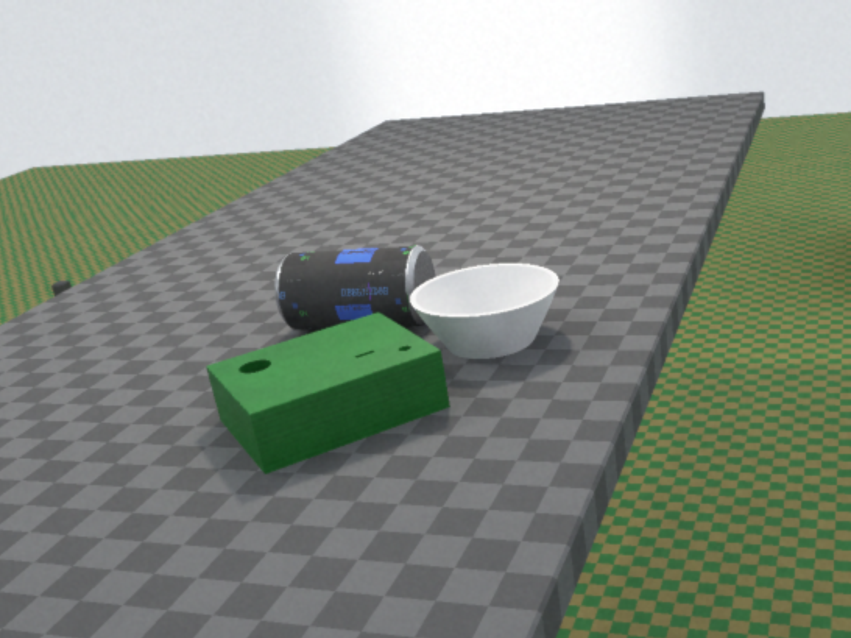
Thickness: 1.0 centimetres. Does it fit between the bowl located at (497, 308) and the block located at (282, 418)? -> yes
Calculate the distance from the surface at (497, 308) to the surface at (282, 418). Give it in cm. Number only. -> 24.6
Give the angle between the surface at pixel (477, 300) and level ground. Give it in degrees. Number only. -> 61
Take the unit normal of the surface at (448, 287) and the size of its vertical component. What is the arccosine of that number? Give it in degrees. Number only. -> 65
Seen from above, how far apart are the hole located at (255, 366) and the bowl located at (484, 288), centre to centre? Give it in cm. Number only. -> 18.7
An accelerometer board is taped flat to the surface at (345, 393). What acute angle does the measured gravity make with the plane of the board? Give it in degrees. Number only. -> 0
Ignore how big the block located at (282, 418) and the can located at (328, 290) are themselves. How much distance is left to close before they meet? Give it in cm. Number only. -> 4.9
